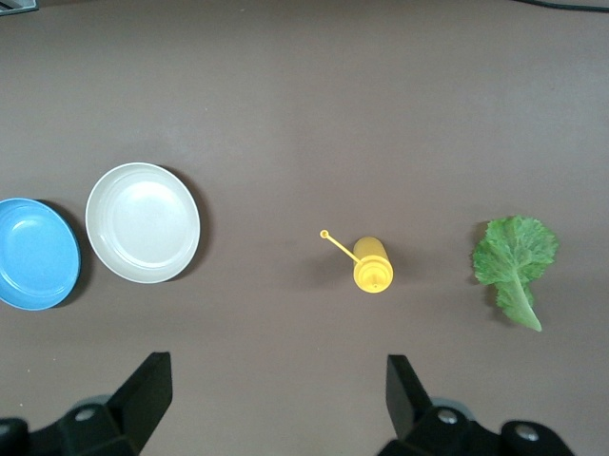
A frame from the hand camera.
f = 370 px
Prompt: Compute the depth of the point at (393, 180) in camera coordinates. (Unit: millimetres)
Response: The point at (393, 180) sits about 562 millimetres away.

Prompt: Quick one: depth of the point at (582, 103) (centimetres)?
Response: Roughly 51.6 centimetres from the viewpoint.

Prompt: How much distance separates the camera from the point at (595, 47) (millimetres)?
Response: Estimated at 504 millimetres.

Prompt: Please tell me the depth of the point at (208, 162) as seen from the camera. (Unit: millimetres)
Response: Its depth is about 592 millimetres.

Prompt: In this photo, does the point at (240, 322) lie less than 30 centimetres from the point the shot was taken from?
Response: No

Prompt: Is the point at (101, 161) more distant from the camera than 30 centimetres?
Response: Yes

